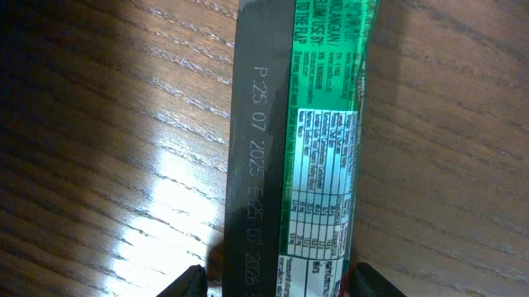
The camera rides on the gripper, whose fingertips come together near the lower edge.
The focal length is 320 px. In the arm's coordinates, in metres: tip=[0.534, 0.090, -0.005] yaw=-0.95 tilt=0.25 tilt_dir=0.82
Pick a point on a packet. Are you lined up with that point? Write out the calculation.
Packet: at (303, 34)
Where the gripper would land: (274, 289)
Gap right in the image ≈ 0.007 m
Gap up in the image ≈ 0.066 m
Image right, in the arm's axes = (cos(yaw), sin(yaw)) = (cos(-0.95), sin(-0.95)) = (0.582, -0.813)
Image up, in the arm's axes = (-sin(yaw), cos(yaw)) = (0.813, 0.582)
Move = gap right × image right + gap up × image up = 0.007 × (0.582, -0.813) + 0.066 × (0.813, 0.582) = (0.058, 0.033) m
Target = tip + move = (0.534, 0.090) + (0.058, 0.033) = (0.592, 0.123) m
Distance to move = √(0.058² + 0.033²) = 0.067 m
Lined up (within 0.02 m)? 0.067 ≥ 0.02, so no
